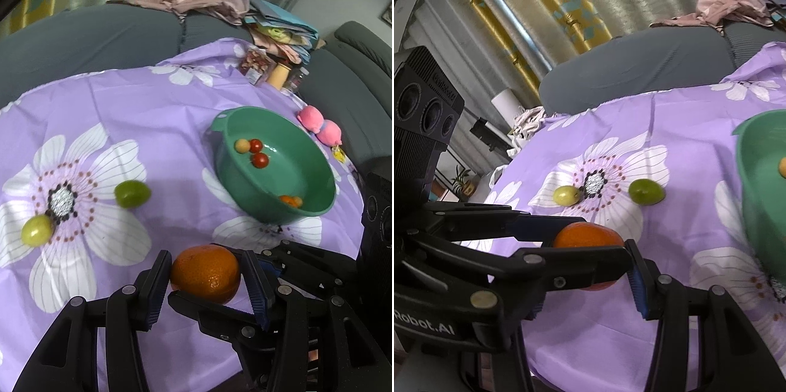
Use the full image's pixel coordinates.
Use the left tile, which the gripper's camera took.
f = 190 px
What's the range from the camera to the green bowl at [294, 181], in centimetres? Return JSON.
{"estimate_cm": 31.7}
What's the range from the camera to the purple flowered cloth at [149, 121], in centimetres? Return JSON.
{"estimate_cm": 29.9}
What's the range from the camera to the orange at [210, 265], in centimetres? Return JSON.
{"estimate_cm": 9.9}
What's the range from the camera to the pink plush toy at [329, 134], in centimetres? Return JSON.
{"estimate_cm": 47.7}
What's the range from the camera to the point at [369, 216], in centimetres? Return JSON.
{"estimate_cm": 8.4}
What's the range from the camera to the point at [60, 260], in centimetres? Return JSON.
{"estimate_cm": 16.5}
